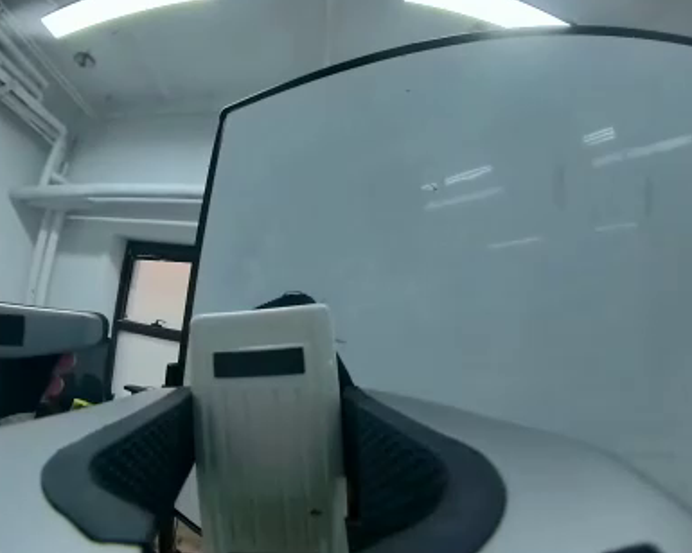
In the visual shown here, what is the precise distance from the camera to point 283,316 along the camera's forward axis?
0.09 meters

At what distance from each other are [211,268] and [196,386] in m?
0.42

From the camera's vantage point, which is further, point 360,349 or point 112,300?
point 112,300

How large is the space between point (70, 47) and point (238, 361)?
10.678ft

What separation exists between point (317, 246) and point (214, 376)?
32.2 cm

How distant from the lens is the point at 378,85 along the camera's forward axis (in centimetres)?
40.1

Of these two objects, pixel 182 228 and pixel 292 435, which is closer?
pixel 292 435

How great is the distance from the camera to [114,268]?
202.2cm

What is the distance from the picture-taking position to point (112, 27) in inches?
45.45

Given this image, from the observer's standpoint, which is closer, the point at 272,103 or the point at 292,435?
the point at 292,435

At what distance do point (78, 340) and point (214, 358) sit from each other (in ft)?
0.43

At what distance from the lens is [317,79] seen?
0.45 metres

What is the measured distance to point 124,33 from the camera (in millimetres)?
1248

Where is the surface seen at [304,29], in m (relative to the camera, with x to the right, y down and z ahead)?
(-0.193, -1.874, 1.625)

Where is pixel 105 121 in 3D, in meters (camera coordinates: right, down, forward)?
(-2.539, -1.755, 1.951)

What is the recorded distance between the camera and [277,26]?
1.56 m

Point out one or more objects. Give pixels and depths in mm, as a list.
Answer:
- eraser (261, 446): 80 mm

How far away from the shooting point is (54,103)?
1.38 m
